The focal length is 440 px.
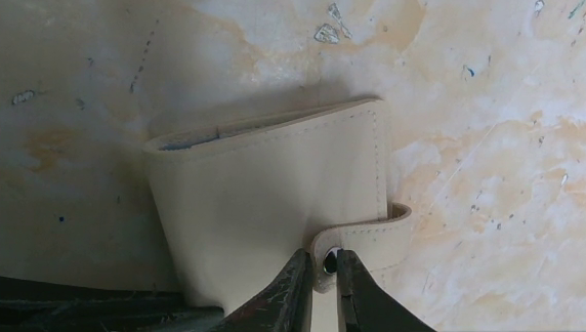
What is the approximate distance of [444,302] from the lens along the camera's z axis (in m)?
0.205

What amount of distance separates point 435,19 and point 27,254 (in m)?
0.150

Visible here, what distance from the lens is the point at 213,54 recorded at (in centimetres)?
13.4

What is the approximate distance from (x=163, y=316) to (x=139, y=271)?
27 millimetres

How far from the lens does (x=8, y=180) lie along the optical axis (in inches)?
5.14

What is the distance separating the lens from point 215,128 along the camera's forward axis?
0.142 metres

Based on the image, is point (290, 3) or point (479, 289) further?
point (479, 289)

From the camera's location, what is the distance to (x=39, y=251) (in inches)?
5.51

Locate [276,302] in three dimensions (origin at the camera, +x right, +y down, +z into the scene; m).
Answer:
(-0.003, 0.029, 0.095)

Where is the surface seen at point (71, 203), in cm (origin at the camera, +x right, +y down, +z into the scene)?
(-6.5, 1.1, 13.8)

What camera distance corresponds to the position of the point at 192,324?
0.453 ft

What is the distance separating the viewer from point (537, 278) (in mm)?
220

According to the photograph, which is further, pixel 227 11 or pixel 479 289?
pixel 479 289

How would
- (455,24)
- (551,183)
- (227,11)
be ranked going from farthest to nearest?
(551,183) > (455,24) > (227,11)

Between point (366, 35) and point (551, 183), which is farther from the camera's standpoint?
point (551, 183)

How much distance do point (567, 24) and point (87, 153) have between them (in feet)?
0.580

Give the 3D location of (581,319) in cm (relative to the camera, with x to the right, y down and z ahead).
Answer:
(17.8, 9.4, 25.0)

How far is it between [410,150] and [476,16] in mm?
52

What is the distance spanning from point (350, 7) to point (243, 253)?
0.277 ft

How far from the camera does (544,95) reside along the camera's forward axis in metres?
0.176

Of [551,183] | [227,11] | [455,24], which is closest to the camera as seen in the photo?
[227,11]

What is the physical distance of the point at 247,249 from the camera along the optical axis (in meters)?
0.142

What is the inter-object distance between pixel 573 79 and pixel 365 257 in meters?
0.118
